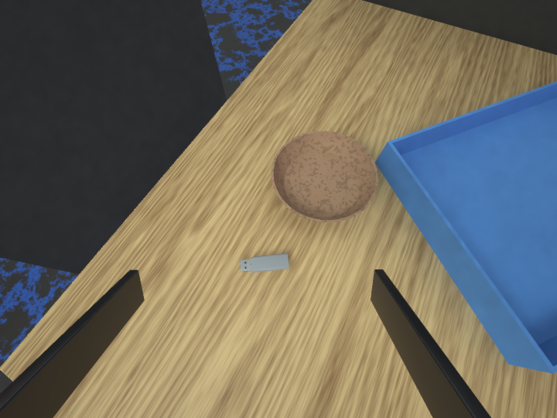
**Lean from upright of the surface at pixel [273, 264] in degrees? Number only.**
88

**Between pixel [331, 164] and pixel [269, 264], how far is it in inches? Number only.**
6

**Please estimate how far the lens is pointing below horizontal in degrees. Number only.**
66

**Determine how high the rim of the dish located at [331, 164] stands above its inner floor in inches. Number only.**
1

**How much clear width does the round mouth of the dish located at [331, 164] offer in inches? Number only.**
5

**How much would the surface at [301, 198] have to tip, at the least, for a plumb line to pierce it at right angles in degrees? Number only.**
0

